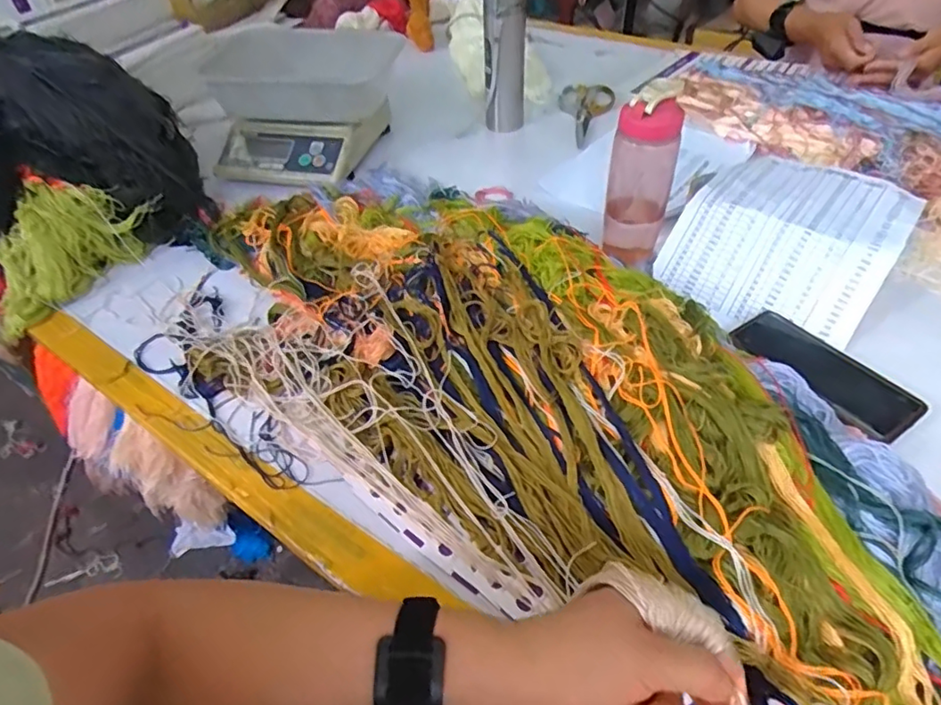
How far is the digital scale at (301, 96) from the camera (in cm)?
87.9
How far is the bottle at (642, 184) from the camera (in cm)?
64.3
